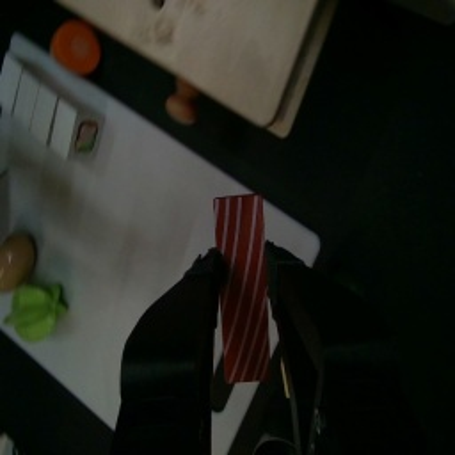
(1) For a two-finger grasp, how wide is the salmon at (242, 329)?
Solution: 1.9 cm
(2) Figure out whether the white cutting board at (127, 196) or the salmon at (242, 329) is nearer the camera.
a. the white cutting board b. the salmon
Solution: b. the salmon
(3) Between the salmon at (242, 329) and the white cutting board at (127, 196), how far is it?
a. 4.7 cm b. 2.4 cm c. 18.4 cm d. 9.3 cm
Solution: c. 18.4 cm
